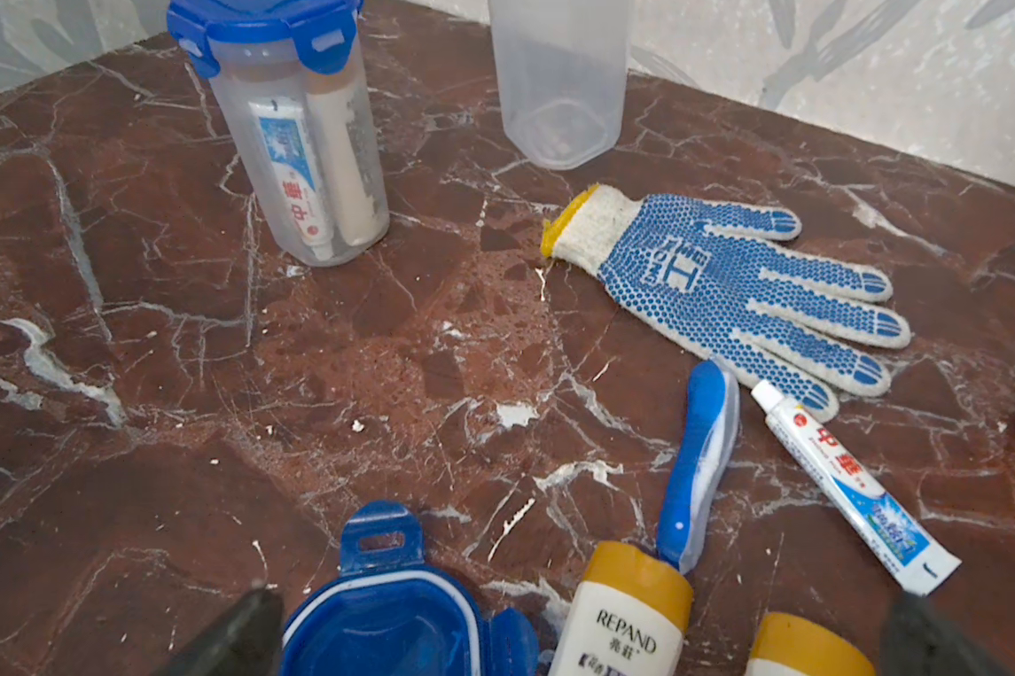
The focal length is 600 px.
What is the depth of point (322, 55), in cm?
29.4
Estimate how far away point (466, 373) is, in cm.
32.3
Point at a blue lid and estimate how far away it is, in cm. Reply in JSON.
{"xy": [268, 0], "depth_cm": 29.2}
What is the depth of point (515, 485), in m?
0.280
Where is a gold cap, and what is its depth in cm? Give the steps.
Pixel: (622, 569)
Edge pixels: (593, 555), (691, 608)
Apparent span = sqrt((691 - 593)^2 + (608 - 555)^2) = 111 px
True span: about 4.1 cm
Depth = focal length * true span / apparent span = 600 * 4.1 / 111 = 22.2 cm
